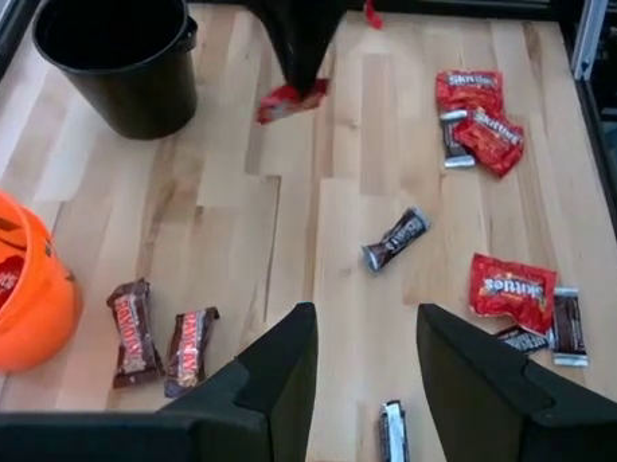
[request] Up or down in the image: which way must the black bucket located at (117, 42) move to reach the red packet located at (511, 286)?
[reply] down
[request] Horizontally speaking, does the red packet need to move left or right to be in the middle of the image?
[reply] left
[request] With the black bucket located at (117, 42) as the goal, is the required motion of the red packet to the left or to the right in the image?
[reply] left
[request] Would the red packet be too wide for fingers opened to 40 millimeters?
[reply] yes
